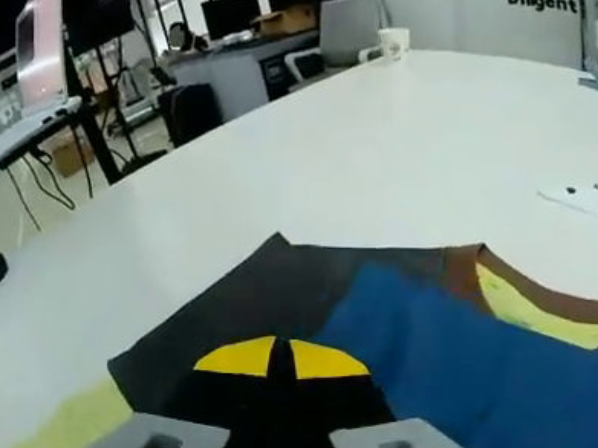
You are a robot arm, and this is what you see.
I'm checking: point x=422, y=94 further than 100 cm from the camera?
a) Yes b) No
b

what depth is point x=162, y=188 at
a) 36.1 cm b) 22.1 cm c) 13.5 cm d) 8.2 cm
a

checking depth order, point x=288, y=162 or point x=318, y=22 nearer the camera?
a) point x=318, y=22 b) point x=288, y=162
b

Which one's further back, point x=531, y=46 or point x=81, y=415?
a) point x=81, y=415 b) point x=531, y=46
b

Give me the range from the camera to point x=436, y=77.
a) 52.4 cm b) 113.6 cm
a

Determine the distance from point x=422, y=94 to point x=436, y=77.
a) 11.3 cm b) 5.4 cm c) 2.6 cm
a

